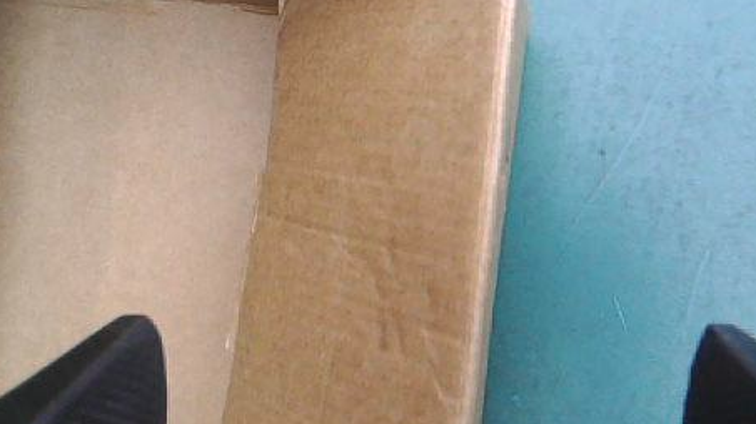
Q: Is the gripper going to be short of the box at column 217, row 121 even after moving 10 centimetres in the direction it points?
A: yes
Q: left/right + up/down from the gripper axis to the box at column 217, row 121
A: Move 0.077 metres left and 0.022 metres down.
